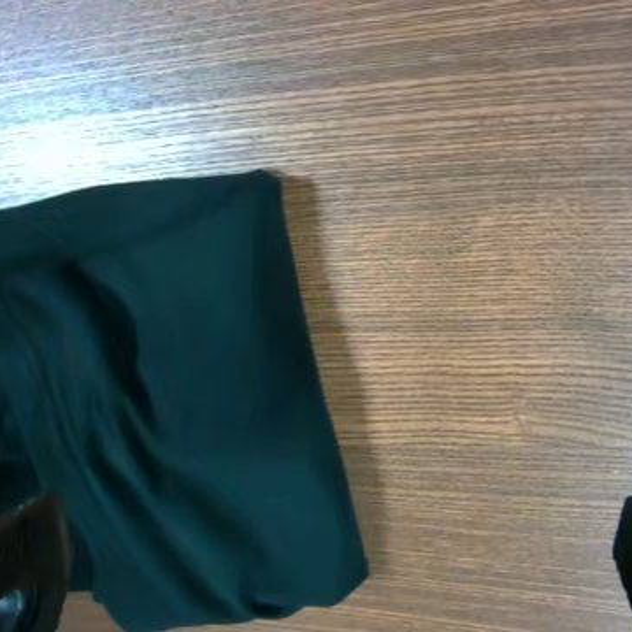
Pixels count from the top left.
The left/right displacement of the dark fabric at [55, 344] relative to the tool tip is 140 mm left.
